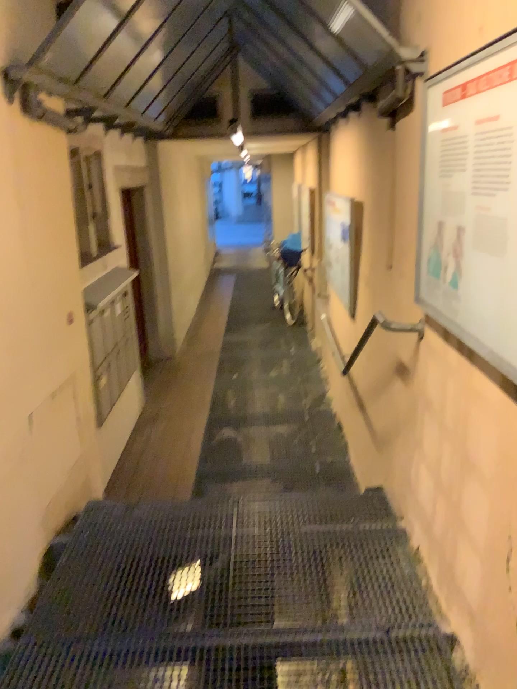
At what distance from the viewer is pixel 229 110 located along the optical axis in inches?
185

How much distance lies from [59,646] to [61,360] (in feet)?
4.38

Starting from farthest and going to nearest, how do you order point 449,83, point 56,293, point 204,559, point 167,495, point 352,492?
1. point 167,495
2. point 352,492
3. point 56,293
4. point 204,559
5. point 449,83

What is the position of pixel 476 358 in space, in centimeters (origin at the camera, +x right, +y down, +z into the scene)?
(75, 7, 194)

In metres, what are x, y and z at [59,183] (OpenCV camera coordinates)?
(-1.03, -0.80, 2.96)

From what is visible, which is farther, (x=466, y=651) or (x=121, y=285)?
(x=121, y=285)

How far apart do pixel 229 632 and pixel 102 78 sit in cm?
282

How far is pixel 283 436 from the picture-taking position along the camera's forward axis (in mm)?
4809

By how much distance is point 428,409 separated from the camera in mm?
2498

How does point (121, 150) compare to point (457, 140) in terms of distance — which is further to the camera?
point (121, 150)

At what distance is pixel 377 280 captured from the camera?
3.59 metres

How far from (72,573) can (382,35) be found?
284 cm

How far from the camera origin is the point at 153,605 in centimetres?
233

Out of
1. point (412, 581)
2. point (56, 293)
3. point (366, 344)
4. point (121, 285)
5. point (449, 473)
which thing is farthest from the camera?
point (121, 285)

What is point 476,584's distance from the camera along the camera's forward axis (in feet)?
6.29

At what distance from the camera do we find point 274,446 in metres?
4.67

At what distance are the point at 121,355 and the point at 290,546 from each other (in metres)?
2.36

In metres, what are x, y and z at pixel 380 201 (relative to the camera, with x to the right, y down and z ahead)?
(0.76, -0.84, 3.55)

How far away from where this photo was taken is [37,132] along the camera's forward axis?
104 inches

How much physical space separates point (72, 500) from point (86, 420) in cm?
45

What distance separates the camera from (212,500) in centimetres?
307

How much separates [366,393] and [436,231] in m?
1.87

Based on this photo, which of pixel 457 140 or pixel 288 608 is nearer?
pixel 457 140
